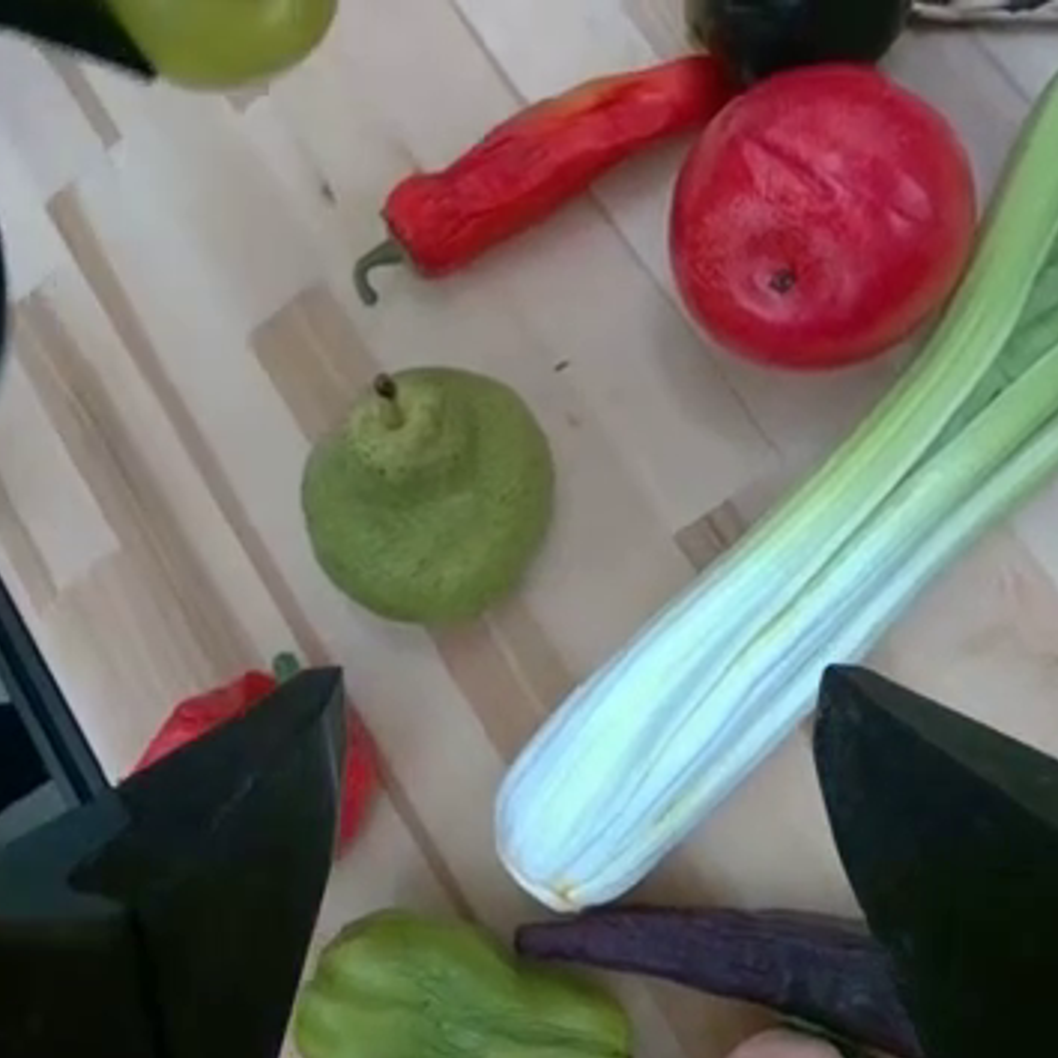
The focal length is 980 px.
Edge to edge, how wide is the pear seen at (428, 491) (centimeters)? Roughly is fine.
8 cm or so.
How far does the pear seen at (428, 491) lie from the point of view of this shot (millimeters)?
About 267 mm from the camera.
